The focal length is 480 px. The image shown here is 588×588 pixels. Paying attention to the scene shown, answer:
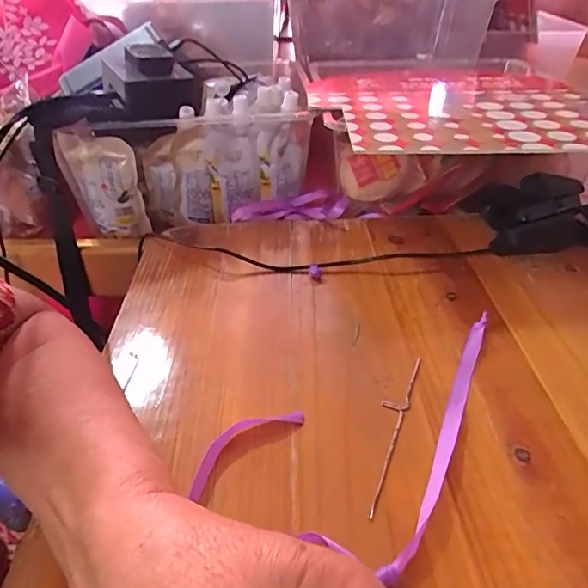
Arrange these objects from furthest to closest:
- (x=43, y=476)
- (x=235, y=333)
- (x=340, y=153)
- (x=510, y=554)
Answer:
(x=340, y=153) → (x=235, y=333) → (x=510, y=554) → (x=43, y=476)

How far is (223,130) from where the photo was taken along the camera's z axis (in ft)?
1.727

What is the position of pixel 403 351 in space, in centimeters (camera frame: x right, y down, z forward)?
(7.8, 4.1, 34.6)

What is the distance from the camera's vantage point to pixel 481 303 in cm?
38.8

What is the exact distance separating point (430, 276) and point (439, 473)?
0.192 m

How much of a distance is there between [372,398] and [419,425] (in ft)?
0.107

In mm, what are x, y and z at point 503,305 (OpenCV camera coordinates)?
(168, 9, 389)

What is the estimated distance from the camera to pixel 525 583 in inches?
8.69

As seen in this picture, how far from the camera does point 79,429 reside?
8.20 inches

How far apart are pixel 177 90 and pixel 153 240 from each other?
6.31 inches

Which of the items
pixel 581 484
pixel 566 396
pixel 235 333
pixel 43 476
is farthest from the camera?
pixel 235 333

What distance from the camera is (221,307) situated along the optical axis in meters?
0.392

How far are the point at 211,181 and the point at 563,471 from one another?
0.431 metres

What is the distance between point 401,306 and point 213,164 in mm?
269

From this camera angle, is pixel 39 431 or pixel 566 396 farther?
pixel 566 396

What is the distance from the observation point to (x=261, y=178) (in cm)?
54.3

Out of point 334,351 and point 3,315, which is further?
point 334,351

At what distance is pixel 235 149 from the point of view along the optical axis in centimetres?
53.1

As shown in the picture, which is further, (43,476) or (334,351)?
(334,351)

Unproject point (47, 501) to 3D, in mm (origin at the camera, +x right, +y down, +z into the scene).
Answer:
(-99, 84, 195)

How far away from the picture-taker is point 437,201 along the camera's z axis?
0.527m

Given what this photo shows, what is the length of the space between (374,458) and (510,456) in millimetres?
77

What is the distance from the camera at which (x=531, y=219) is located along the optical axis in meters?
0.430
